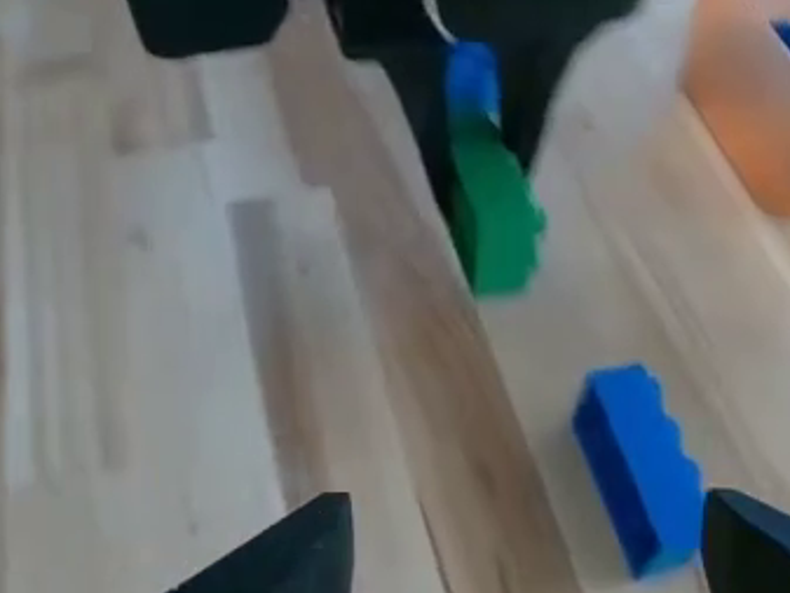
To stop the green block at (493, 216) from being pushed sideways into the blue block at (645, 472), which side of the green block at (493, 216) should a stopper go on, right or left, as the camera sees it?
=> Right.
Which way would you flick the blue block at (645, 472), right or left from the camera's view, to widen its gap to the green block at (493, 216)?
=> Right.
